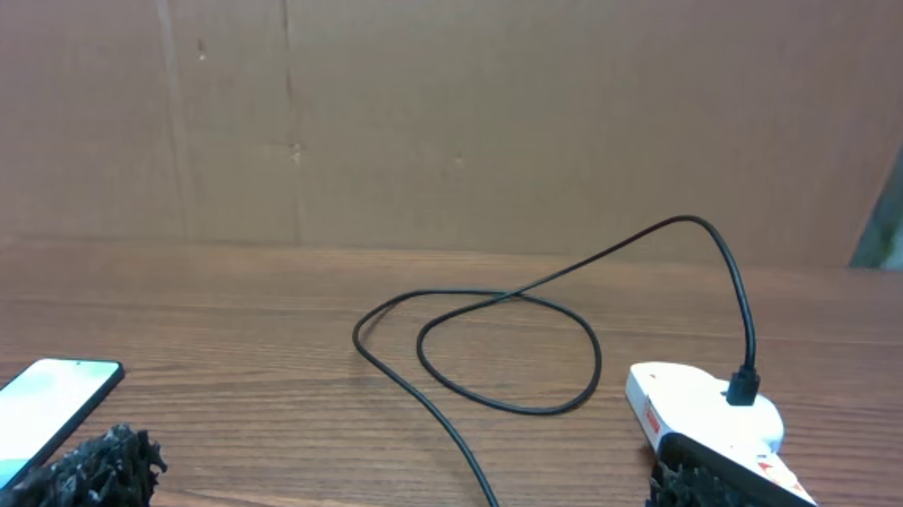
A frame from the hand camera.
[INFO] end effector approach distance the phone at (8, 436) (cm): 18.5
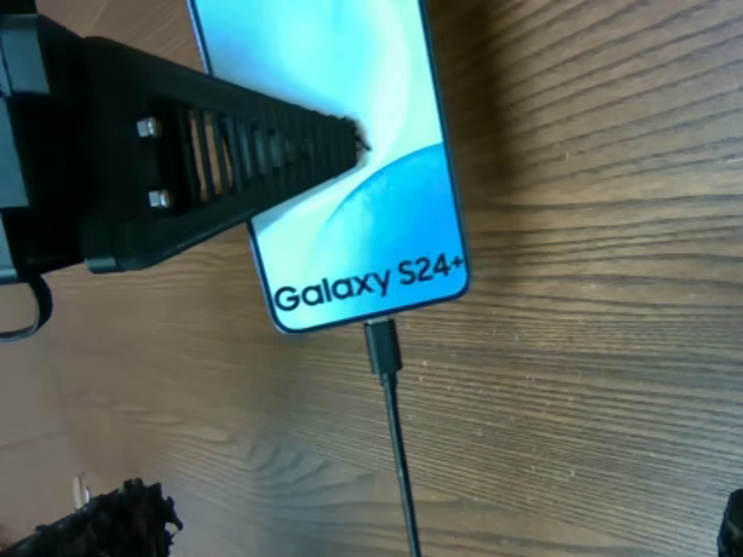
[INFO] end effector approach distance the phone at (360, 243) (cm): 11.8
